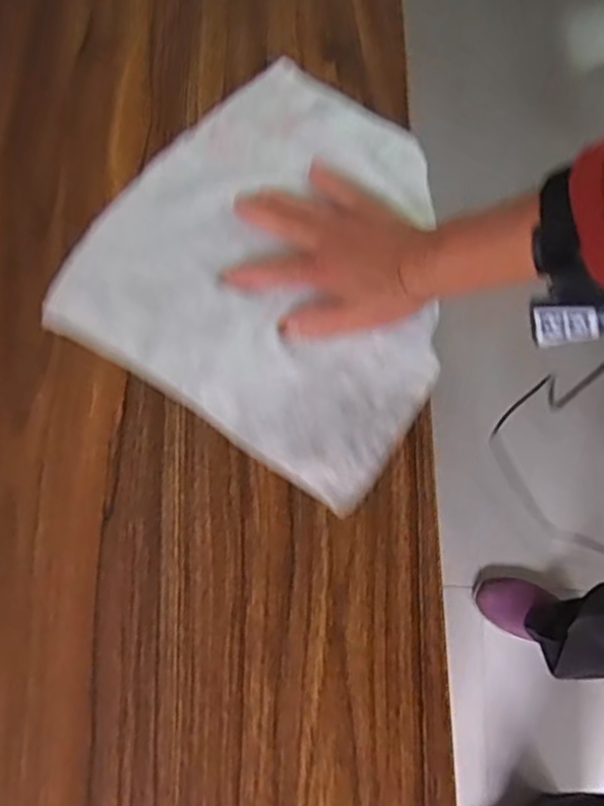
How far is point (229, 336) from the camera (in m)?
0.52
